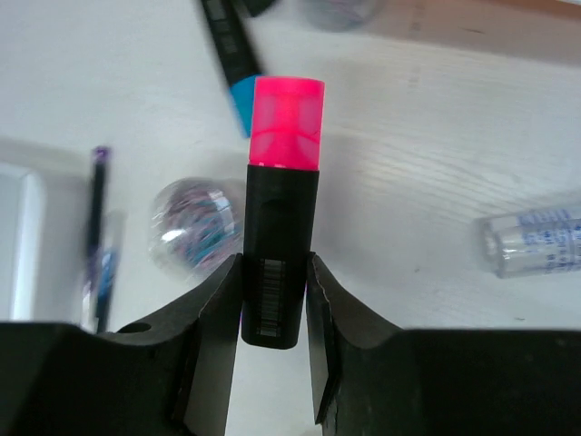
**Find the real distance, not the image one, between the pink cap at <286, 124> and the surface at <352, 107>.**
10.8 centimetres

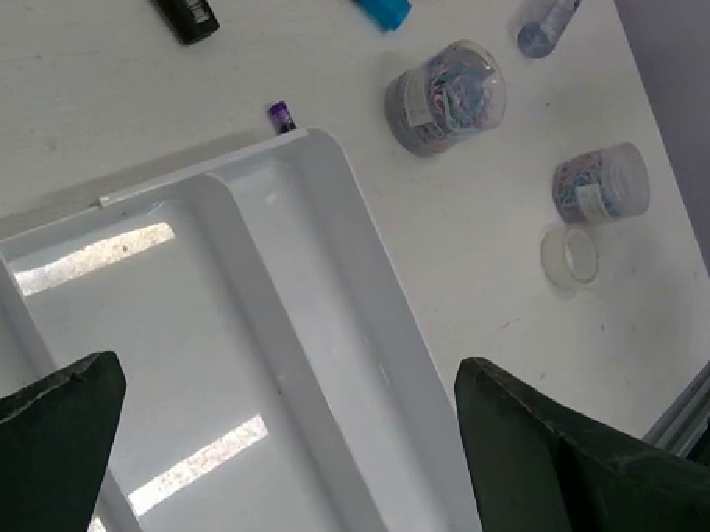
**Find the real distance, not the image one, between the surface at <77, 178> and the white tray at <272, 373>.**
13.5 centimetres

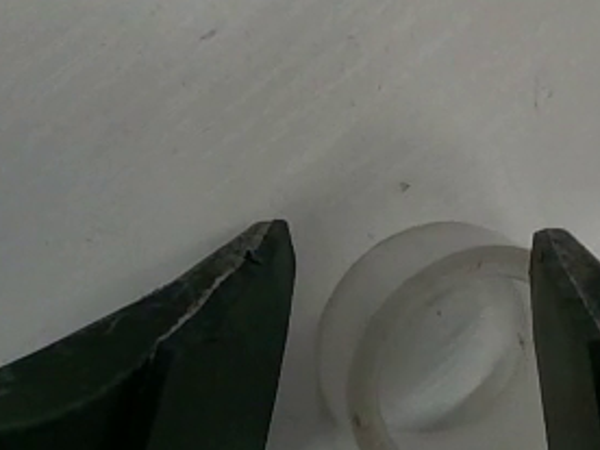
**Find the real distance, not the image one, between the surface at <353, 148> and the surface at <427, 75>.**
1.9 centimetres

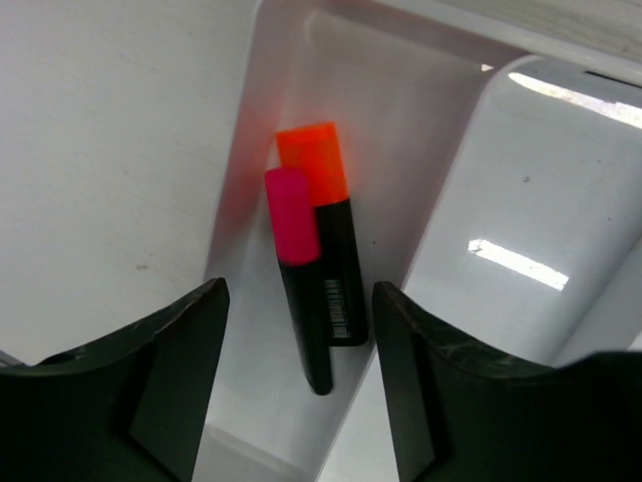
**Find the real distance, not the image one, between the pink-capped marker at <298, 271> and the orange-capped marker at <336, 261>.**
1.7 centimetres

